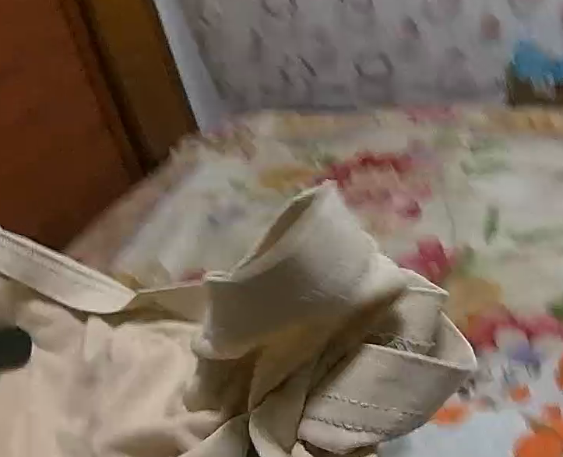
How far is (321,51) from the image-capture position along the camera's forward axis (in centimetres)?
178.3

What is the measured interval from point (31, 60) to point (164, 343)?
3.488 feet

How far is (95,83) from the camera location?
3.846ft

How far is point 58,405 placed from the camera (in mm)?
189

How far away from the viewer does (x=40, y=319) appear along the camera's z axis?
218 mm

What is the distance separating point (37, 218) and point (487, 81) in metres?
1.477

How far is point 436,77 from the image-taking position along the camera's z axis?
164.8 centimetres

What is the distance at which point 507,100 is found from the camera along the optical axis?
1.428 meters

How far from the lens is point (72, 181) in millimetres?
1117

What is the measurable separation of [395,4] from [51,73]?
3.786 feet

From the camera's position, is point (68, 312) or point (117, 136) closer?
point (68, 312)

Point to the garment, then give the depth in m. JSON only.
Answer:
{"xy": [79, 436], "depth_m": 0.172}

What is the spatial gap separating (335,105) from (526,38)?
2.574ft

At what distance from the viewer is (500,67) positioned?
1519 mm

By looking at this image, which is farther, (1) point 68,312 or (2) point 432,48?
(2) point 432,48

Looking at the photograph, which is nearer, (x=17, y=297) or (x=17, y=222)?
(x=17, y=297)

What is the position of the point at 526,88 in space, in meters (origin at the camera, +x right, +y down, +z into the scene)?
(0.768, -0.485, 1.380)

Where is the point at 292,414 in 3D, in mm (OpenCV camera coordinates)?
(2, 44, 110)
